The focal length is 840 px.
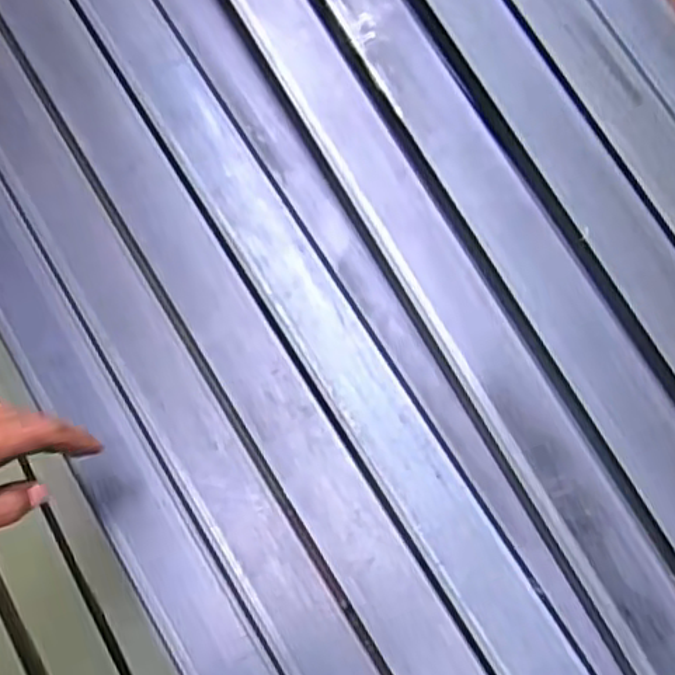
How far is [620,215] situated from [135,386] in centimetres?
40.0

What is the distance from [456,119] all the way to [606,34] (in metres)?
0.172

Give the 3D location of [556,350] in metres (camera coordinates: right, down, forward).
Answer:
(0.162, 0.010, 0.611)

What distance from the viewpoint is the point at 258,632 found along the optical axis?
58.8 centimetres

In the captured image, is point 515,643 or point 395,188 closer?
point 515,643

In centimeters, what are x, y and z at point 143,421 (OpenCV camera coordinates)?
(-14.7, 6.5, 65.2)

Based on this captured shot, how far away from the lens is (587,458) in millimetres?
578

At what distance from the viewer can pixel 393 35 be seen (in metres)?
0.711

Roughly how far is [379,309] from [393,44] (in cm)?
22.5

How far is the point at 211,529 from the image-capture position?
2.008 ft

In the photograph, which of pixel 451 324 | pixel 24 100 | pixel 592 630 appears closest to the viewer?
pixel 592 630

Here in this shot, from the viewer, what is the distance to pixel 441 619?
0.583 m

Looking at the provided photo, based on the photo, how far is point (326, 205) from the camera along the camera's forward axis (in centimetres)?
68.5

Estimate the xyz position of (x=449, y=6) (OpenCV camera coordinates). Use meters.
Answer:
(0.100, -0.290, 0.753)

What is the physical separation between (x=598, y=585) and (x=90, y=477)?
1.230 feet

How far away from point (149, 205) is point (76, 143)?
86 mm

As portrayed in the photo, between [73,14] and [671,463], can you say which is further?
[73,14]

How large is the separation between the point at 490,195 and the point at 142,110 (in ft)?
1.013

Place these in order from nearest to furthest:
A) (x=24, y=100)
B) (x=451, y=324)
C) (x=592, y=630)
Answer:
(x=592, y=630) → (x=451, y=324) → (x=24, y=100)

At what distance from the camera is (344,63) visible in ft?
2.347

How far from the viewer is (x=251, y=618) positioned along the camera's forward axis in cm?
59.1

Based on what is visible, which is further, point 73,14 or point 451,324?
point 73,14

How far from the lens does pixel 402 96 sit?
68.4cm
